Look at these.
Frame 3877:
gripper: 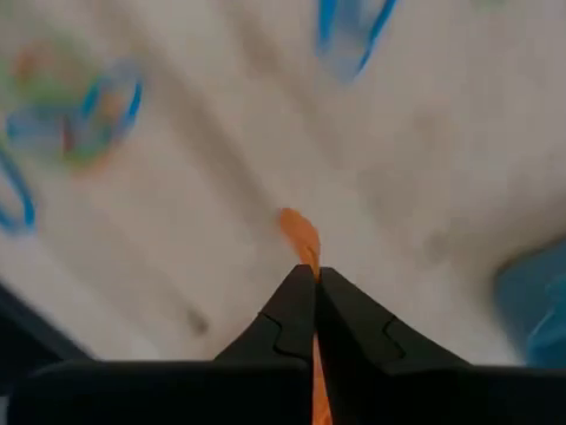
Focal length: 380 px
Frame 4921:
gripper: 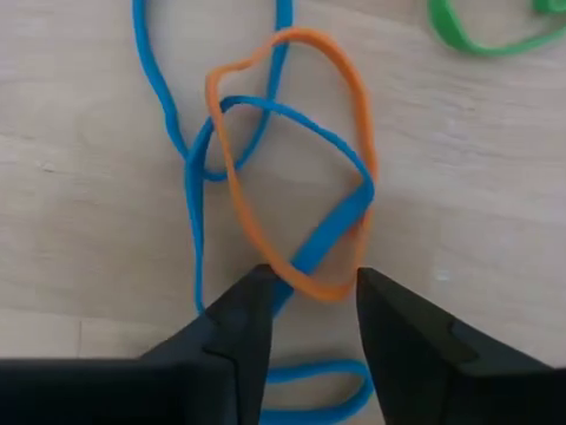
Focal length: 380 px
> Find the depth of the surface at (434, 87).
105 millimetres.
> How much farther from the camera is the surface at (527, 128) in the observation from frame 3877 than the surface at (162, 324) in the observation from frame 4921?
113 millimetres.
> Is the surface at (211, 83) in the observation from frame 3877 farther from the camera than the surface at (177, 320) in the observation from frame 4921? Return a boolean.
True
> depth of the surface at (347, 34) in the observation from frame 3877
196 millimetres.
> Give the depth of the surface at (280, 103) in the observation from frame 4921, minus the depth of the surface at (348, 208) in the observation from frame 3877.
-138 millimetres.
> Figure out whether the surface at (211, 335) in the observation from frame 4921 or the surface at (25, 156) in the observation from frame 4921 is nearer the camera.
The surface at (211, 335) in the observation from frame 4921.
